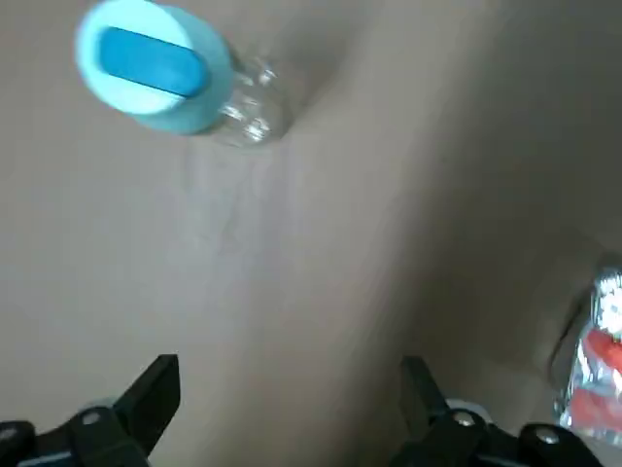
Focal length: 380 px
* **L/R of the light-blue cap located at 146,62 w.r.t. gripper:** left
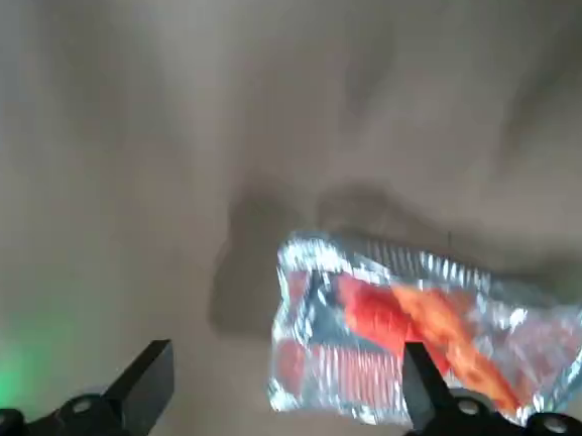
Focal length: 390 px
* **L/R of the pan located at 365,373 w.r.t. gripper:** right
